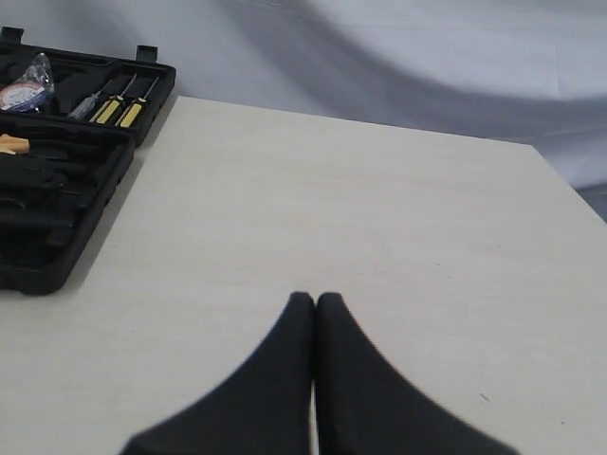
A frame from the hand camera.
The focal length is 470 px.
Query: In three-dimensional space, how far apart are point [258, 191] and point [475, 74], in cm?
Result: ~56.6 cm
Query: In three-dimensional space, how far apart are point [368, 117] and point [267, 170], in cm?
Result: ~43.6 cm
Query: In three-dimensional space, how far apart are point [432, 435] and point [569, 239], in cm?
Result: ~52.1 cm
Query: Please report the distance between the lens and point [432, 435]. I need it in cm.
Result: ~5.9 cm
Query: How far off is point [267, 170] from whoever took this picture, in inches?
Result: ~21.2 in
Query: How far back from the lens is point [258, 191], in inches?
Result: ~19.7 in
